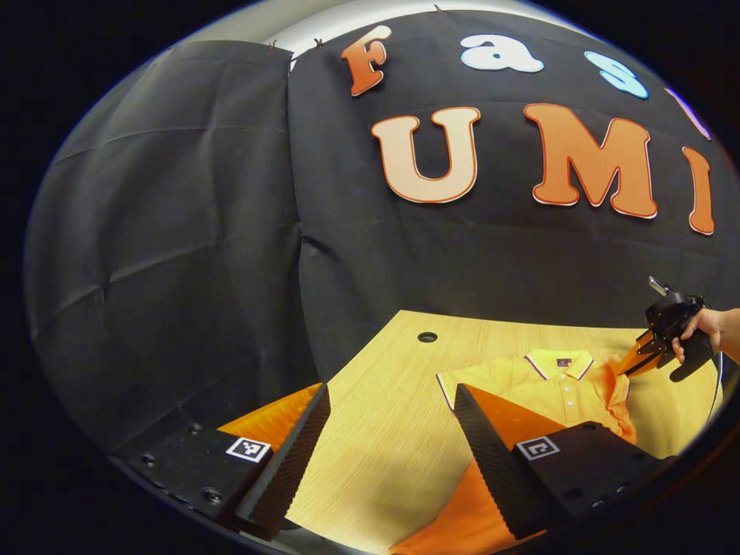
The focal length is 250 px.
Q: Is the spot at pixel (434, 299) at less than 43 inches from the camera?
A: yes
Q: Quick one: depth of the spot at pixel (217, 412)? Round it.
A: Around 22 inches.
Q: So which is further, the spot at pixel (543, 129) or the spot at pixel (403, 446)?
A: The more distant is the spot at pixel (543, 129).
